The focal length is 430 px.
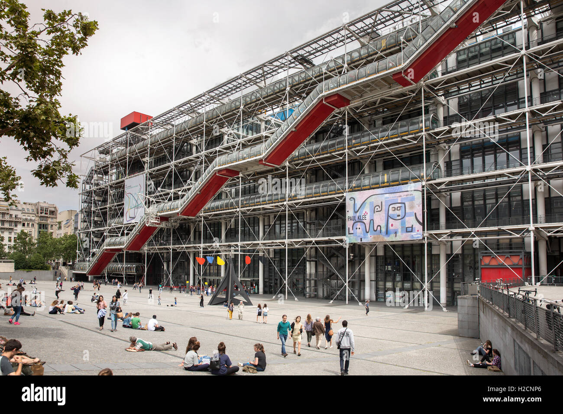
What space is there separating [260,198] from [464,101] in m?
18.6

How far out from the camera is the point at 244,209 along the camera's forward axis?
41.2 metres

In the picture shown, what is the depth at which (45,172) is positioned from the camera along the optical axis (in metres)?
12.9

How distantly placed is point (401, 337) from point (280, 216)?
82.4ft

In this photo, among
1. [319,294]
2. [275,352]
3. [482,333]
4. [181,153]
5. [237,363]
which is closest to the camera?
[237,363]

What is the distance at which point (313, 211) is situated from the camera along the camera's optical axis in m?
38.6

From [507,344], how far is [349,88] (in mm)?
21798

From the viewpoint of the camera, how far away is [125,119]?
67562mm

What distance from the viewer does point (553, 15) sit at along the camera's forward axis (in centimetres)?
2573

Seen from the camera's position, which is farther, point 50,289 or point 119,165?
point 119,165

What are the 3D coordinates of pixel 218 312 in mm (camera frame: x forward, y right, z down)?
(26031, -3823, 6329)

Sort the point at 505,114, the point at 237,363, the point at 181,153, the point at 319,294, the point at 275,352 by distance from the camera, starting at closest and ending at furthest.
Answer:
the point at 237,363
the point at 275,352
the point at 505,114
the point at 319,294
the point at 181,153

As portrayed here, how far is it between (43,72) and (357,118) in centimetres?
2549

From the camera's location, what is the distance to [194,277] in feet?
164

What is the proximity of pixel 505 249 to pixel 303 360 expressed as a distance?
60.5ft

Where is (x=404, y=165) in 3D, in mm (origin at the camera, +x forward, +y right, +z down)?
(30453, 8656, -2946)

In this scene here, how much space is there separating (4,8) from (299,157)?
2670cm

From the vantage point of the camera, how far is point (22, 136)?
11.7m

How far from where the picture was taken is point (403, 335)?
57.6 ft

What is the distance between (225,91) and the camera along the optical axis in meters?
43.6

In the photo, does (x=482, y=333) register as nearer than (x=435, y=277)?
Yes

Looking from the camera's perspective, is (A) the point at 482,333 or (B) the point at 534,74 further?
(B) the point at 534,74

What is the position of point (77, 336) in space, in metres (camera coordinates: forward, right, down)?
(14.09, -6.65, 4.23)
